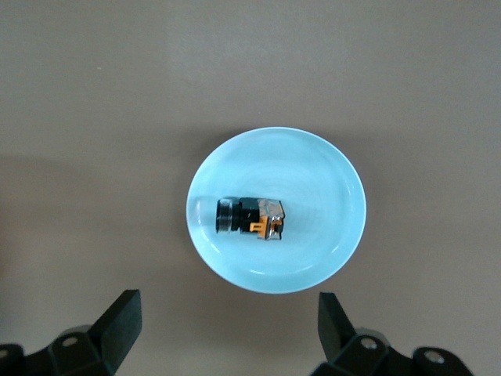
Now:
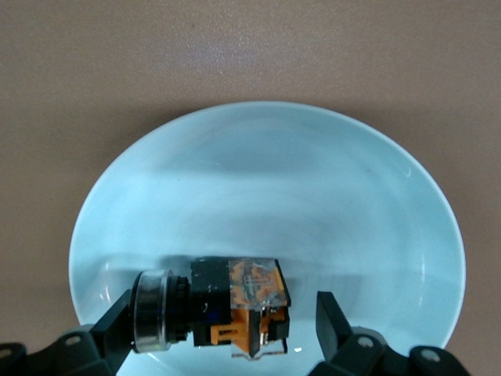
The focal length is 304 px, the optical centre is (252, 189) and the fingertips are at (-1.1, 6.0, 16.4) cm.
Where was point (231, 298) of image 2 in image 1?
[259, 212]
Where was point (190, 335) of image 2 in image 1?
[239, 229]
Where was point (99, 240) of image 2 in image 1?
[198, 188]
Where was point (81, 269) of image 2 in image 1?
[190, 202]
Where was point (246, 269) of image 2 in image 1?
[265, 203]
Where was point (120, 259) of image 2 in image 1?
[205, 198]
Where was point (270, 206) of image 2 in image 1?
[278, 174]
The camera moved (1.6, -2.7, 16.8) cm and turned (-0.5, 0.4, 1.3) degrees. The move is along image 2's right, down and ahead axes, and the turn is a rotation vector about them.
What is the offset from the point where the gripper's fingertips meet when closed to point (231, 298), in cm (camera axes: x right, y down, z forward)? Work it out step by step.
In image 1: (259, 212)
Lens distortion: small
With the camera's turn undone = (259, 212) rotated by (0.5, -0.4, -1.3) degrees = (257, 209)
Shift in y = 209 - 298 = -89 px
Pixels from centre = 209 - 189 = 20 px
Depth = (focal length * move down - pixels from centre * move ahead) / shift = (304 * (-2.7) - 20 * 16.8) / (-89) = (-820.8 - 336) / (-89) = -1156.8 / (-89) = 13.0 cm
Right of the camera = (x - centre x) * depth / focal length = (231 - 252) * 13.0 / 304 = -0.9 cm
Down from the camera = (y - centre y) * depth / focal length = (298 - 189) * 13.0 / 304 = 4.7 cm
From the fingertips = (right, down, depth) - fingertips = (-0.9, 4.7, 13.0) - (-1.1, 6.0, 16.4) = (0.2, -1.3, -3.4) cm
Between the fingers? maybe
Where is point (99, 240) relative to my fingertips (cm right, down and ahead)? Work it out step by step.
In image 1: (198, 188)
Lens distortion: small
With the camera's turn undone = (198, 188) rotated by (0.5, -0.4, -1.3) degrees = (196, 187)
Shift in x = 196 - 99 = 97 px
Pixels from centre = 196 - 252 = -56 px
Depth = (focal length * move right - pixels from centre * move ahead) / shift = (304 * 1.6 - (-56) * 16.8) / 97 = (486.4 - (-940.8)) / 97 = 1427.2 / 97 = 14.7 cm
Right of the camera = (x - centre x) * depth / focal length = (99 - 252) * 14.7 / 304 = -7.4 cm
Down from the camera = (y - centre y) * depth / focal length = (240 - 189) * 14.7 / 304 = 2.5 cm
From the fingertips = (right, down, depth) - fingertips = (-7.4, 2.5, 14.7) - (-1.1, 6.0, 16.4) = (-6.3, -3.5, -1.7) cm
Between the fingers? no
